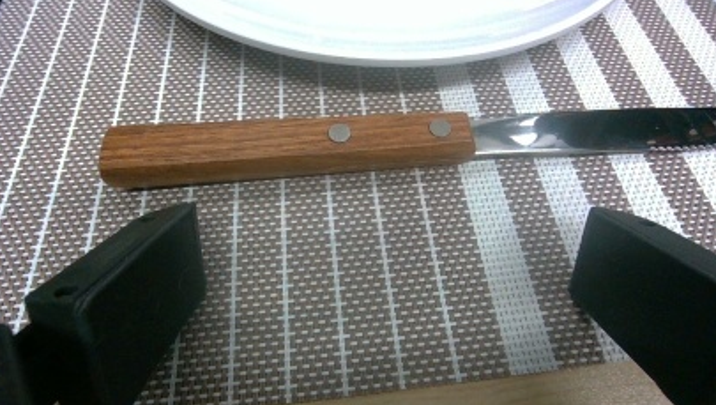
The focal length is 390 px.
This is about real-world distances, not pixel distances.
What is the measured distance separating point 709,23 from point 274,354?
18.5 centimetres

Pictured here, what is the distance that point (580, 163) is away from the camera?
0.113 m

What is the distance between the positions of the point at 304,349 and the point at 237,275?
0.082ft

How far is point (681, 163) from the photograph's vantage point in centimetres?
11.4

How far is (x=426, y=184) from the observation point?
0.356 ft

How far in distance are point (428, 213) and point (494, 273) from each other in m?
0.023

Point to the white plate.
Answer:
[384,25]

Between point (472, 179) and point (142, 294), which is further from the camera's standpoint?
point (472, 179)

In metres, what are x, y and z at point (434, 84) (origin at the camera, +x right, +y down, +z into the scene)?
(0.025, -0.038, 0.125)

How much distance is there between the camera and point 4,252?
0.097 m

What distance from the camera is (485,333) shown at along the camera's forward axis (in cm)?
9.1

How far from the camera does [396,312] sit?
0.093 metres

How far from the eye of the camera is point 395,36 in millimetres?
119

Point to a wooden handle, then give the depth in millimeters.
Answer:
(281, 149), 99 millimeters

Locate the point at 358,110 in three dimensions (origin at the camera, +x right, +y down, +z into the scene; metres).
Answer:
(0.000, -0.029, 0.120)

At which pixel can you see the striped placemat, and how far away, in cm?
(349, 278), 9.6 cm

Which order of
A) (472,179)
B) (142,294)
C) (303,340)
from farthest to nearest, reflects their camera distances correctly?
(472,179)
(303,340)
(142,294)

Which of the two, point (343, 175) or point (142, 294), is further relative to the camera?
point (343, 175)

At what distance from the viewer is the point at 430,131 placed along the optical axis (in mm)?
104
